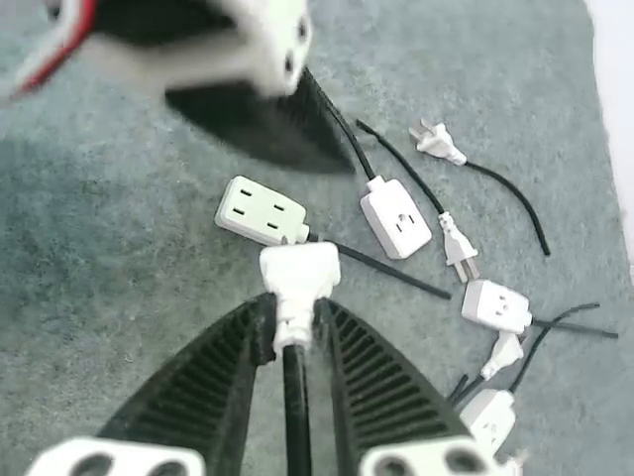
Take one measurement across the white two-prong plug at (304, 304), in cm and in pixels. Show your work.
Physical span ≈ 3.1 cm
Edge pixels: (297, 244), (310, 344)
Span in pixels = √((310 - 297)² + (344 - 244)²) = 101 px
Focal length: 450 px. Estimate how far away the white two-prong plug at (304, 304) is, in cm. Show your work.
Depth = focal length × physical span / span in pixels = 450 × 3.1 / 101 = 13.8 cm
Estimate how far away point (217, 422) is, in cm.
8.4
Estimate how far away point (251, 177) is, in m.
0.285
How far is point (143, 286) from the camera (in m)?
0.254
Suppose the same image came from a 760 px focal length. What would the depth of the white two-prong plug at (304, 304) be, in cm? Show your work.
Depth = focal length × physical span / span in pixels = 760 × 3.1 / 101 = 23.3 cm
